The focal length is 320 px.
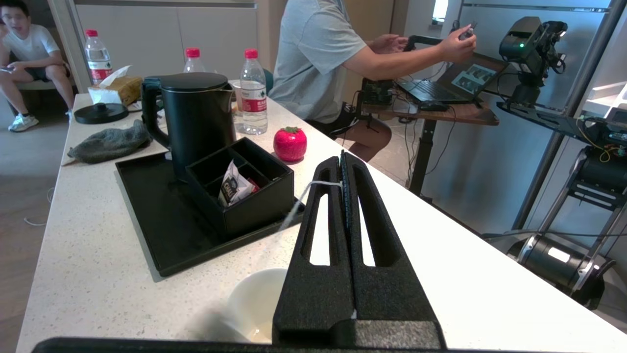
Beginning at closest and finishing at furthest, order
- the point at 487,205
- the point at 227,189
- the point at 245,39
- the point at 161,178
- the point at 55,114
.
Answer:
1. the point at 227,189
2. the point at 161,178
3. the point at 487,205
4. the point at 245,39
5. the point at 55,114

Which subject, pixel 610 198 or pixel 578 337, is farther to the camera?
pixel 610 198

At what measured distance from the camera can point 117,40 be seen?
1916mm

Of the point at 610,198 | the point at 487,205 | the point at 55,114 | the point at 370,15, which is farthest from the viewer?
the point at 55,114

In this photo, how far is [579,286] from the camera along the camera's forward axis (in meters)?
0.95

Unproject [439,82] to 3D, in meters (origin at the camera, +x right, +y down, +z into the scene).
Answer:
(0.617, -0.466, 1.590)

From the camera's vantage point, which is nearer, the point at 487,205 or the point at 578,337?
the point at 578,337

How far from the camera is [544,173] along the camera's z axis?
140.8cm

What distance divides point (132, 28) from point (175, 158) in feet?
5.88

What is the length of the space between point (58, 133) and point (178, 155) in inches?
132.59

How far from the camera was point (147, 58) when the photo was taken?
2.02 m

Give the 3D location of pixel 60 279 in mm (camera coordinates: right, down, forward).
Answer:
(-338, 137, 416)

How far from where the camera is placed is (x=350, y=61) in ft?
3.78

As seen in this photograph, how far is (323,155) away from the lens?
754 millimetres

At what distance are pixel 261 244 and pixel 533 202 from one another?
1488mm

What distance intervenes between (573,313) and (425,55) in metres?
0.92

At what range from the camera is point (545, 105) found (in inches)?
53.30

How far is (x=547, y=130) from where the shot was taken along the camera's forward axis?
53.16 inches

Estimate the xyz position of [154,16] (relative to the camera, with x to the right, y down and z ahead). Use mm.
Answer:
(-1001, -980, 1952)

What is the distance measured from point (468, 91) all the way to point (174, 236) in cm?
131.5

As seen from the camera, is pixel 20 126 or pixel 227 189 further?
pixel 20 126

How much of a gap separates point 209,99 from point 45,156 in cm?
295.8

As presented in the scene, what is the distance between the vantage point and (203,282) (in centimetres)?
41.6
